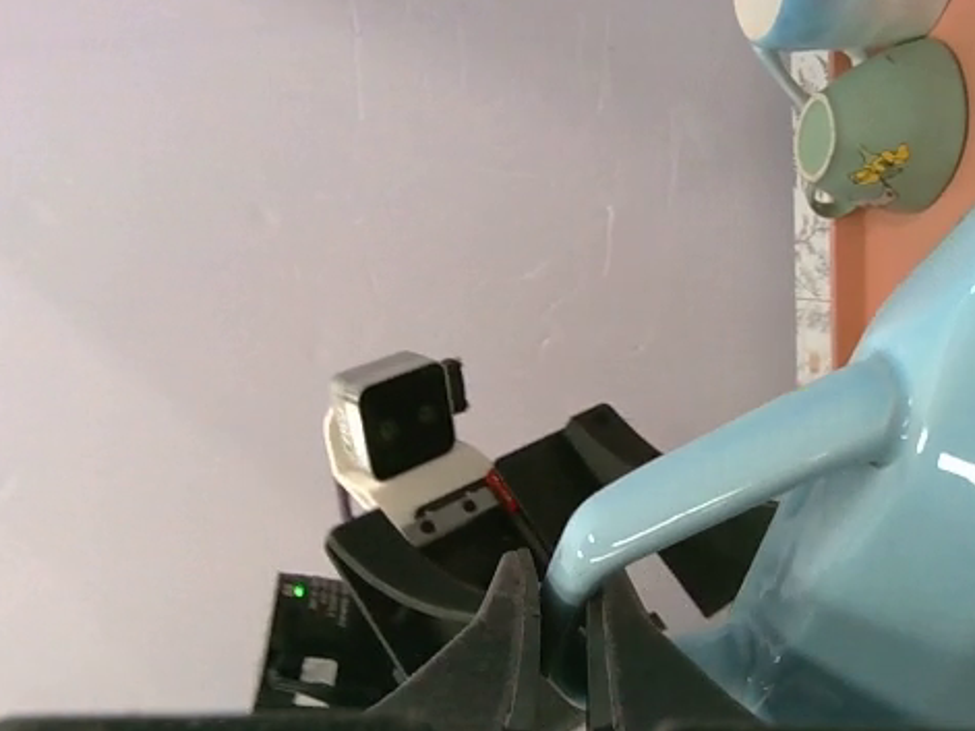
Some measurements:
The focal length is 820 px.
Prompt: Grasp planning: width of the green mug, in mm? A rough figure will do. Spell it out.
Response: eighty-seven millimetres

Prompt: How much distance separates the camera from the green mug, in mm? A rough figure will do. Spell it out.
Response: four hundred twelve millimetres

